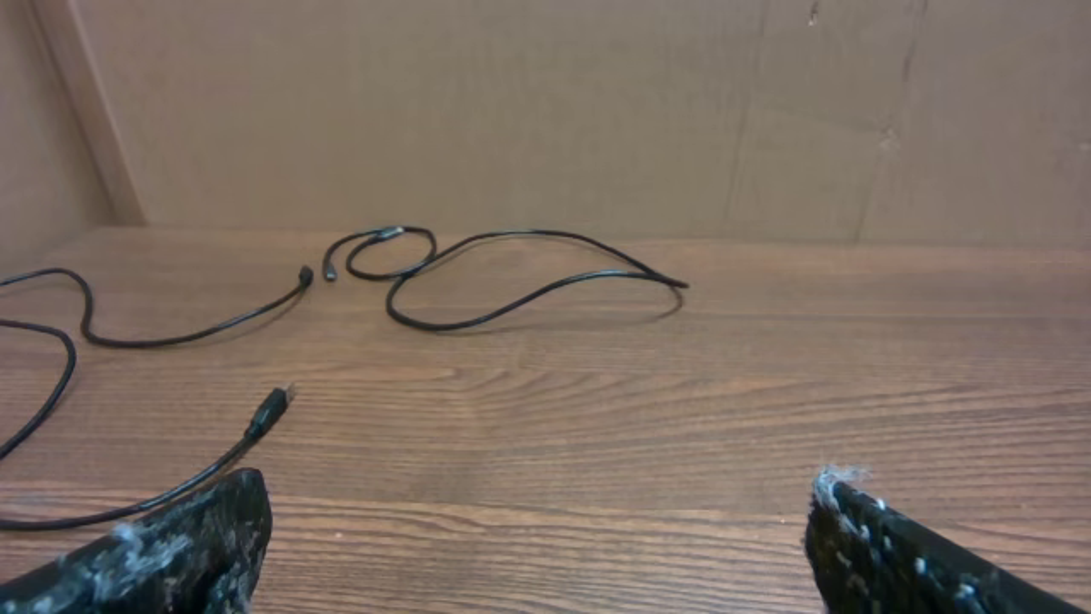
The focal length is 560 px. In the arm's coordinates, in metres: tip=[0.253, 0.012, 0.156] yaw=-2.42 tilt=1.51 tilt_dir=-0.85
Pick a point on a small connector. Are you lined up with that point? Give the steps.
Small connector: pixel (275, 406)
Where the gripper would land, going straight down: below the image
Error right in the image ≈ -0.178 m
Error up in the image ≈ 0.218 m
Image right, in the arm's axes = (cos(yaw), sin(yaw)) = (cos(-2.42), sin(-2.42)) = (-0.751, -0.661)
Image up, in the arm's axes = (-sin(yaw), cos(yaw)) = (0.661, -0.751)
Move = error right × image right + error up × image up = -0.178 × (-0.751, -0.661) + 0.218 × (0.661, -0.751) = (0.278, -0.046) m
New position = tip + move = (0.253, 0.012) + (0.278, -0.046) = (0.531, -0.034) m
Distance to move = √(0.278² + (-0.046)²) = 0.282 m
Lined up (within 0.02 m)? 0.282 ≥ 0.02, so no
